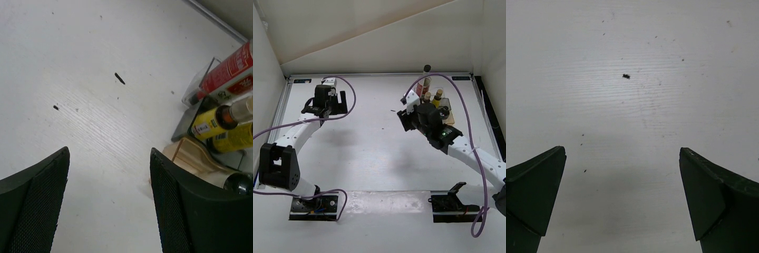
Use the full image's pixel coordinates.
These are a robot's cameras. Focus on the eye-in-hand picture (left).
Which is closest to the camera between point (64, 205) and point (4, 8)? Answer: point (64, 205)
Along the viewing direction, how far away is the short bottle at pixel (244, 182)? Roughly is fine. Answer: 269 millimetres
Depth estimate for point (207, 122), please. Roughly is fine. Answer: 312 millimetres
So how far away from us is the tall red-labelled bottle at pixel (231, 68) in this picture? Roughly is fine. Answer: 305 millimetres
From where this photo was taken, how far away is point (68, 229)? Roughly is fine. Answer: 302 millimetres
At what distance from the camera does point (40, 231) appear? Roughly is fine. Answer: 92 millimetres
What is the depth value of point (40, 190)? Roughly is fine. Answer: 93 millimetres
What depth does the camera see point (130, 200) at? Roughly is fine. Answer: 338 millimetres
